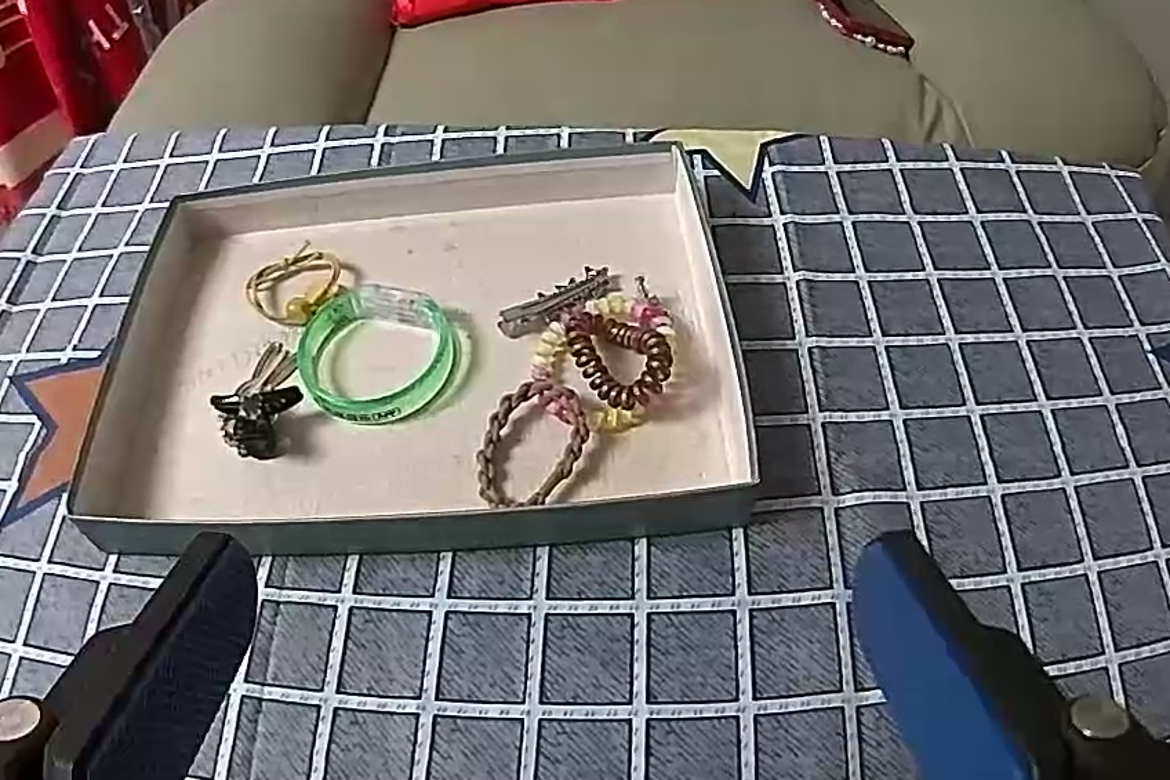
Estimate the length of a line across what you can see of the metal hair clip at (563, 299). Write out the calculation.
Physical size ≈ 6.3 cm
Edge pixels: (501, 331), (613, 275)
Apparent size = √((613 - 501)² + (331 - 275)²) = 125 px
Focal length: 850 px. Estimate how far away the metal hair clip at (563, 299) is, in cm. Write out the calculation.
Depth = focal length · physical size / apparent size = 850 · 6.3 / 125 = 42.8 cm
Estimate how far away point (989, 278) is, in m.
0.408
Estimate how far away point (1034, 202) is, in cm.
44.2
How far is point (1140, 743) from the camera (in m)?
0.062
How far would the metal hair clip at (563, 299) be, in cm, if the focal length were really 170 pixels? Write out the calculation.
Depth = focal length · physical size / apparent size = 170 · 6.3 / 125 = 8.6 cm
